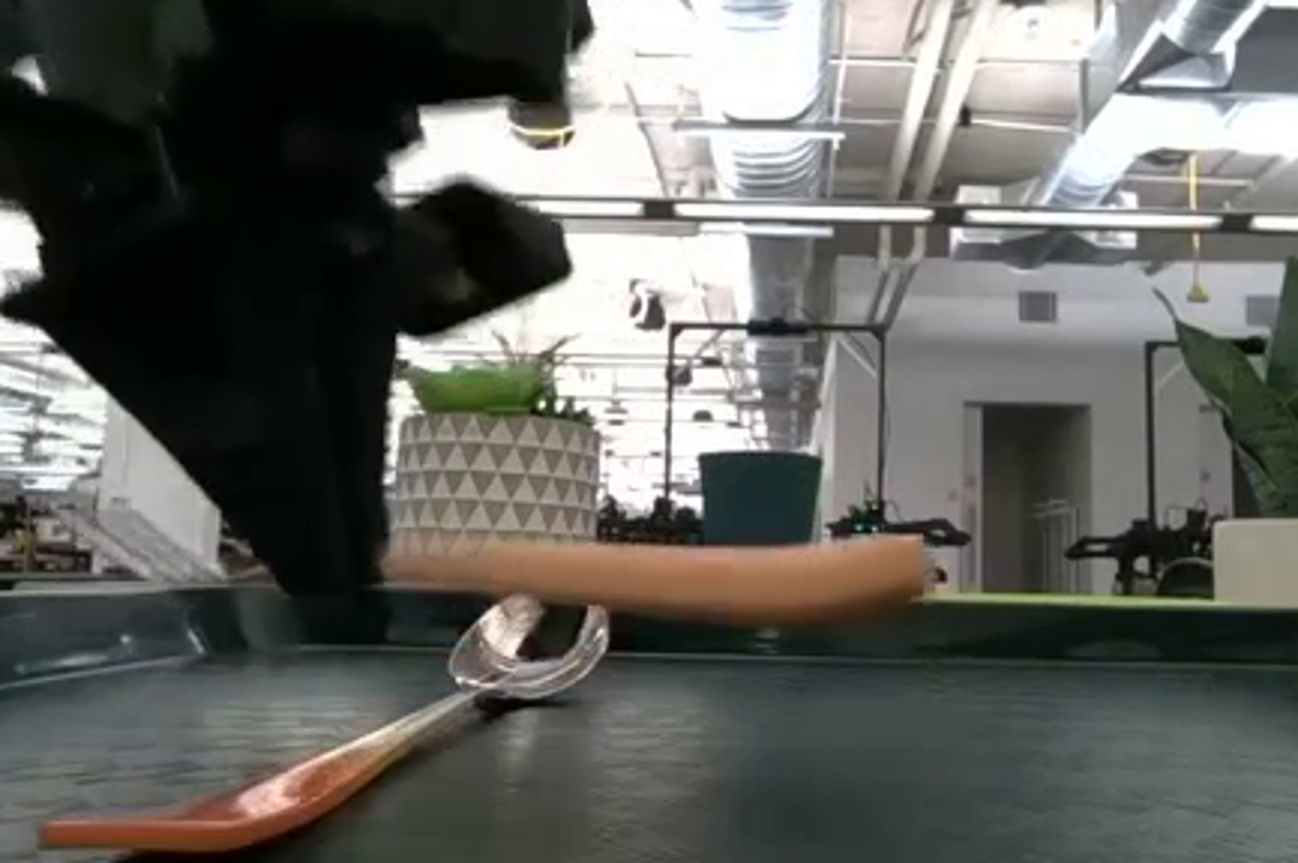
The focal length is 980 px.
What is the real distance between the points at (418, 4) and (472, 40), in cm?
1.8
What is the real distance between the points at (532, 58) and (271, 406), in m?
0.08
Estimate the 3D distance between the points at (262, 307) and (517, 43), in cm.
7.0
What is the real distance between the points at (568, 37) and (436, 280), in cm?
6.3
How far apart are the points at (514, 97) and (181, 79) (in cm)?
6.2
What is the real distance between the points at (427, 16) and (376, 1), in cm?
1.0
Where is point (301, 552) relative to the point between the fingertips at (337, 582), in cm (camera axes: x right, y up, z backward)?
-0.5, 0.7, 0.6
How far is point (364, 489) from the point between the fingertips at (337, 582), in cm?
2.0
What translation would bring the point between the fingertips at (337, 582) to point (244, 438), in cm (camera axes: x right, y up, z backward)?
-1.3, 2.9, 1.1
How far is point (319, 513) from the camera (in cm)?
19.4
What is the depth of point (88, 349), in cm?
19.2
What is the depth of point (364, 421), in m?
0.21
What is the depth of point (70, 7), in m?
0.18
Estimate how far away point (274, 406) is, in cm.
18.8
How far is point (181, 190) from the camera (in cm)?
16.6
